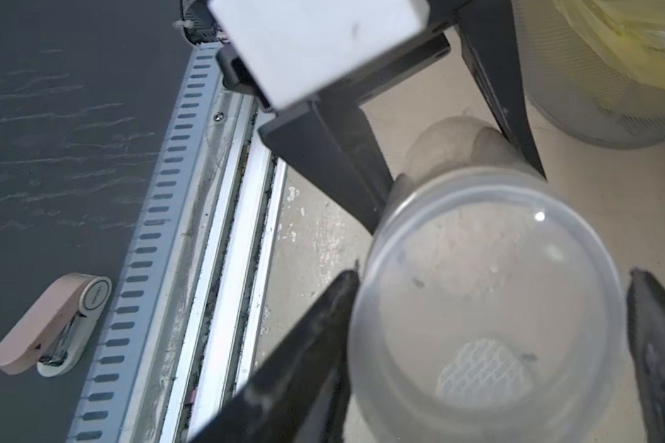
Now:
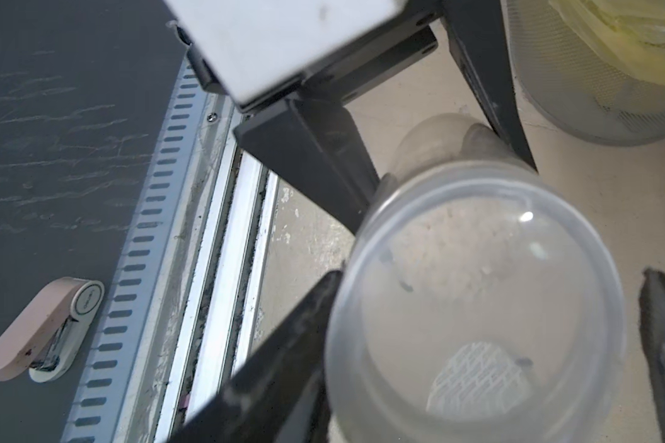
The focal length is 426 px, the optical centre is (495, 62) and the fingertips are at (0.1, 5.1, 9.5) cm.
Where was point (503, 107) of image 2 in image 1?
[513, 112]
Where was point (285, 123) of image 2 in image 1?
[307, 123]
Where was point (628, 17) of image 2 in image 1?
[633, 23]
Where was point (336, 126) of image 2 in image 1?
[352, 127]
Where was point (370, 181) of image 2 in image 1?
[384, 181]
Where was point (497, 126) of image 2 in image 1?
[506, 130]
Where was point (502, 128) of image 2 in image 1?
[511, 132]
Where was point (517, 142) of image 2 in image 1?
[526, 147]
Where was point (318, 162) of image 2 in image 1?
[337, 161]
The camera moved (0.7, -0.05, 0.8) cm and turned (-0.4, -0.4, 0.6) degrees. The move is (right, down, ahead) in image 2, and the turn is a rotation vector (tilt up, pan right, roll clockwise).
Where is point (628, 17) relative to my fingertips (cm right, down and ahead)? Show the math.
In image 1: (633, 23)
Lens distortion: small
Corrected for the turn = (633, 23) rotated by (0.4, 0.4, -0.6) degrees = (636, 18)
Disparity in x = 636 - 628 = 8 px, too small to triangulate
Estimated depth ≈ 21.6 cm
Right of the camera ≈ 6.8 cm
Down from the camera ≈ -2.1 cm
From the fingertips = (right, down, depth) - fingertips = (6.8, -2.1, 21.6) - (0.1, 5.1, 9.5) = (6.7, -7.2, 12.1) cm
Would closing now pinch that exact spot? no
